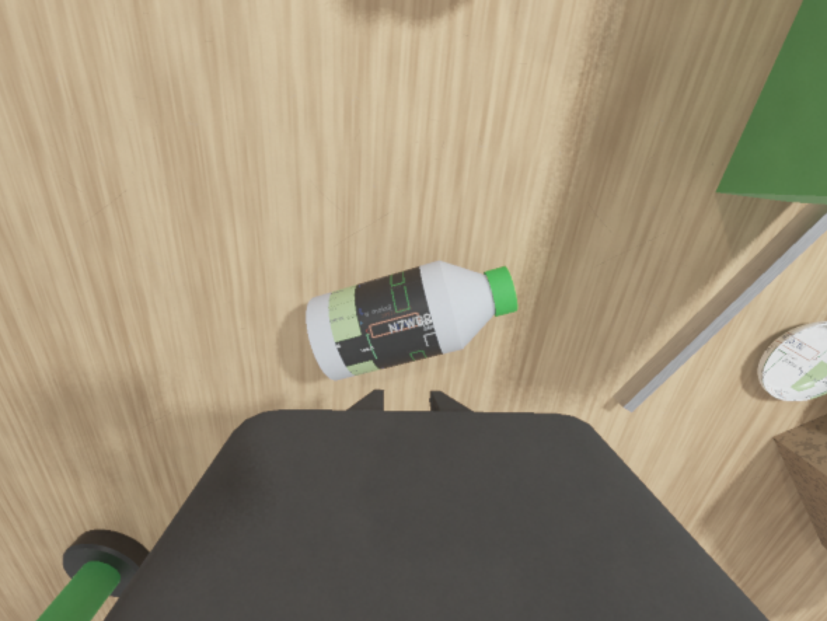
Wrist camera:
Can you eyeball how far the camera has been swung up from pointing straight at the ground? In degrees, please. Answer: 20 degrees
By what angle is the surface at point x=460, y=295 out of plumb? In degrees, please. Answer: 46 degrees
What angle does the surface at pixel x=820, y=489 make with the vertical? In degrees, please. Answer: 0 degrees
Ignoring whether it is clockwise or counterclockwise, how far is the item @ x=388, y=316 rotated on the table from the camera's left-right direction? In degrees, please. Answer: 16 degrees
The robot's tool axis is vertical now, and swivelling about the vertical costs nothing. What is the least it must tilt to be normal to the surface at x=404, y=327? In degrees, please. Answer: 9 degrees
